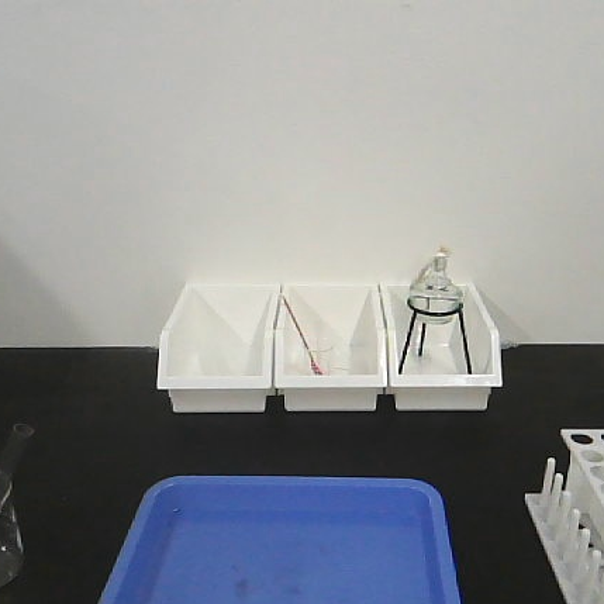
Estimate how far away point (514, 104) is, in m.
1.020
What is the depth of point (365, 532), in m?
0.768
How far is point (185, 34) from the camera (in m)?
0.980
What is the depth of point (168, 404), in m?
0.985
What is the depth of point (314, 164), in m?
1.048
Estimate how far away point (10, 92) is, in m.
1.002
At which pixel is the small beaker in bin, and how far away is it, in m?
(314, 358), 1.071 m
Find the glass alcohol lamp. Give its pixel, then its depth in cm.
(431, 296), 102.7 cm
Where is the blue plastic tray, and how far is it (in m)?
(202, 561), 0.727 m
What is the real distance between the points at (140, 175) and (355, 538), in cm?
63.8
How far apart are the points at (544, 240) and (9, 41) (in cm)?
84.1
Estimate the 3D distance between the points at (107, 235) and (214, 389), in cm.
33.7
